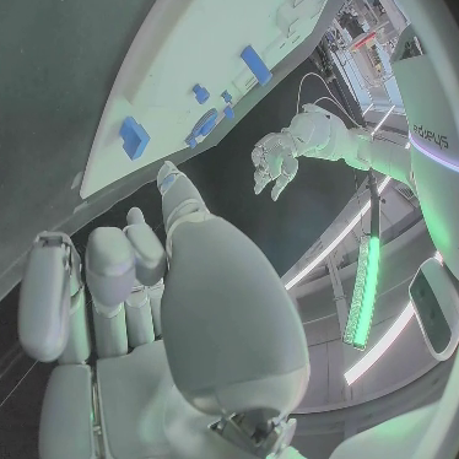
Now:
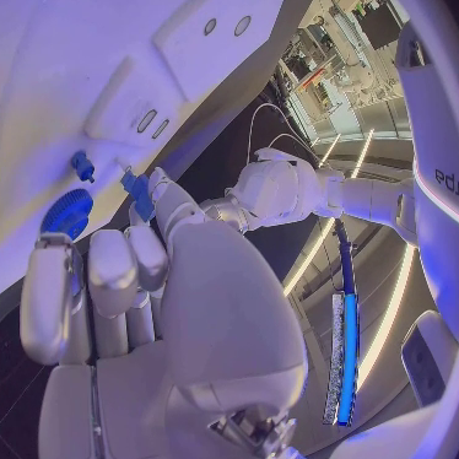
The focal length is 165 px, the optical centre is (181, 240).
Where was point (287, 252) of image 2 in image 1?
[329, 207]
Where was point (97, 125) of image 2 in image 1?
[237, 82]
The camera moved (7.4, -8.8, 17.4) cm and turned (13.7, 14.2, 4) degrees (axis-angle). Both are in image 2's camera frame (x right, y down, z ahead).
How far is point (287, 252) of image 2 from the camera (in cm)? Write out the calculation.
Same point in image 1: (329, 207)
Lens distortion: too large to triangulate
Depth ~ 124.7 cm
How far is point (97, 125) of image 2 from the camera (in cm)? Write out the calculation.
Same point in image 1: (237, 82)
Lens distortion: too large to triangulate
Depth ~ 9.3 cm
